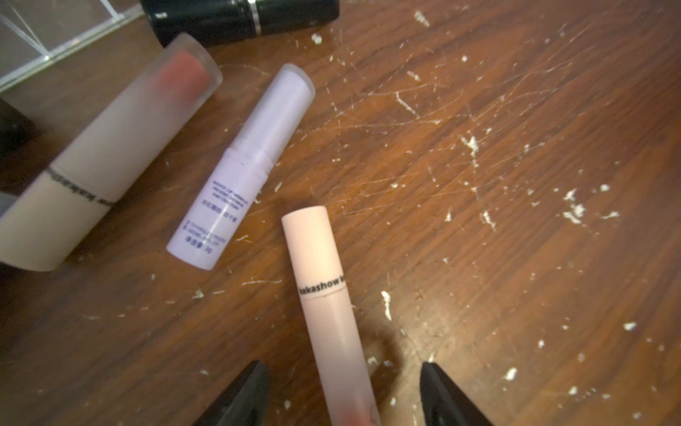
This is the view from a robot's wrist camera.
Does the white tube at (216, 213) lie closer than 13 centimetres to the tips of the claw? -> yep
How far does the hand have to reach forward to get level with the pink-beige tube at (317, 269) (centimetres)? -> 1.2
For the gripper to line up with the pink-beige tube at (317, 269), what vertical move in the end effector's frame is needed (centimetres)? -> up by 3.5
Please report the left/right offset of the pink-beige tube at (317, 269) from the gripper. Give it in centimetres. -> left by 0.9
